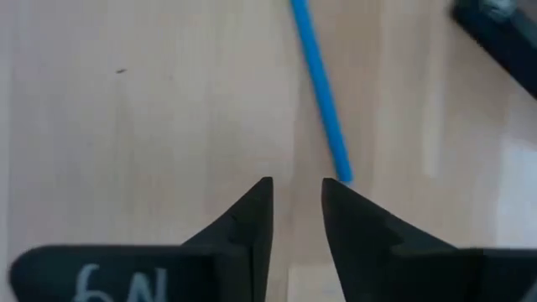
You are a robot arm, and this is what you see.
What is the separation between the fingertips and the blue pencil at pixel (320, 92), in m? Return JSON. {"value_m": 0.069}
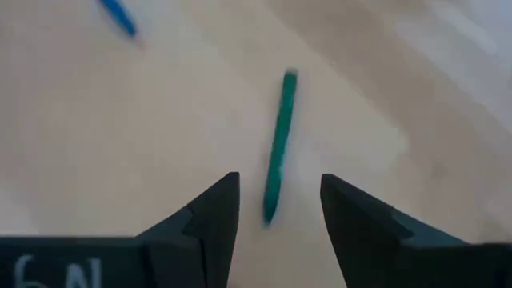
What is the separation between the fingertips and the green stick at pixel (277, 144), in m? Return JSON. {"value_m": 0.043}
